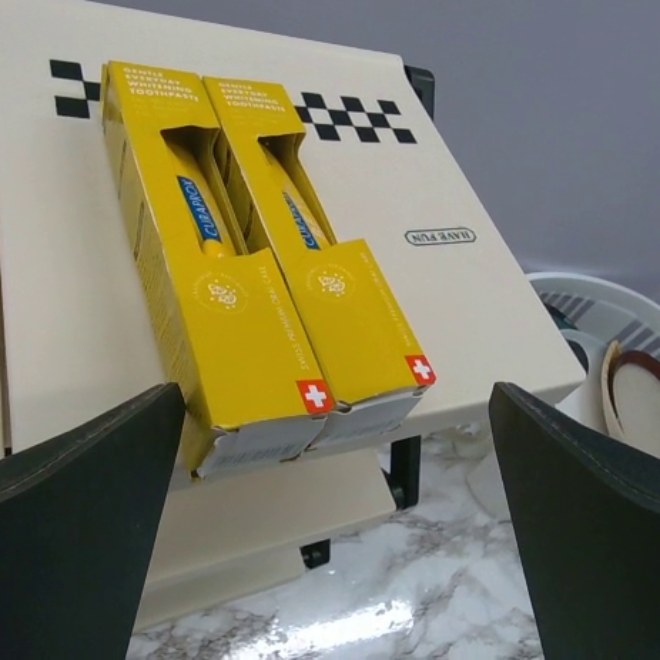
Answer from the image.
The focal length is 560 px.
Straight-line distance, gripper fingertips to the yellow carton at x=230, y=332?

approximately 0.034 m

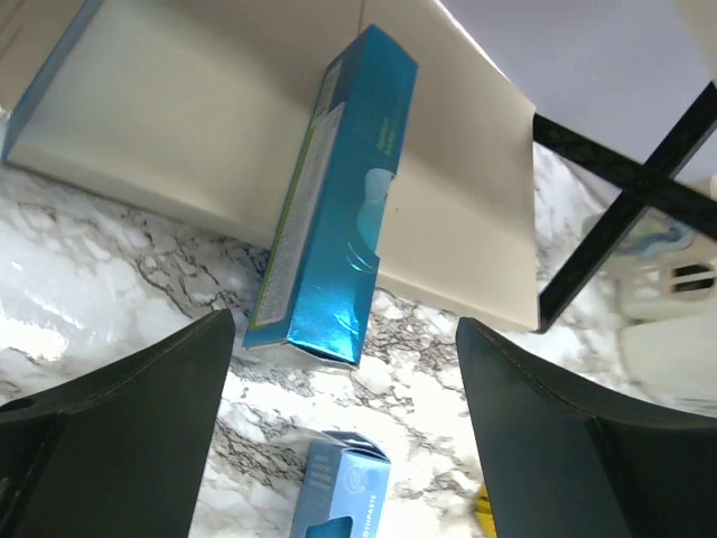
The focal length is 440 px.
Straight-line distance, gripper fingertips to the teal-blue carton at x=309, y=318?

approximately 0.037 m

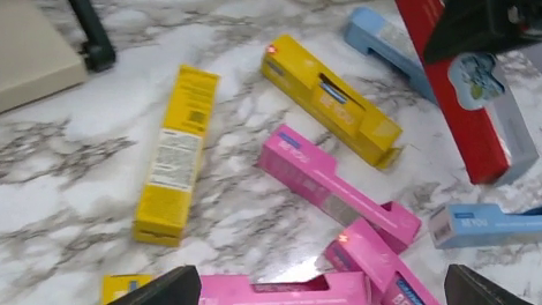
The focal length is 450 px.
Straight-line distance, gripper fingertips to the light blue carton at x=458, y=225?

approximately 0.306 m

